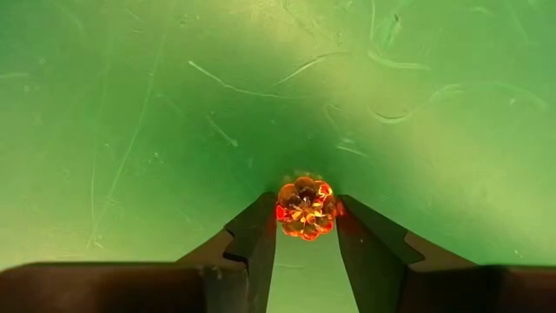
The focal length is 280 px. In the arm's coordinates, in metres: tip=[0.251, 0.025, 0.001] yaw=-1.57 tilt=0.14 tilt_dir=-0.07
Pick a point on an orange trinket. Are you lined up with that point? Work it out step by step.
Orange trinket: at (306, 208)
Spot straight below the gripper: (308, 205)
Gap right in the picture ≈ -0.002 m
Gap up in the picture ≈ 0.004 m
Picture right, in the arm's axes = (cos(yaw), sin(yaw)) = (cos(-1.57), sin(-1.57)) = (0.001, -1.000)
Picture up, in the arm's axes = (-sin(yaw), cos(yaw)) = (1.000, 0.001)
Move = gap right * picture right + gap up * picture up = -0.002 * (0.001, -1.000) + 0.004 * (1.000, 0.001) = (0.004, 0.002) m
New position = tip + move = (0.251, 0.025) + (0.004, 0.002) = (0.255, 0.027) m
Length of the move = sqrt(0.004^2 + 0.002^2) = 0.004 m
Lined up (within 0.02 m)? 0.004 < 0.02, so yes
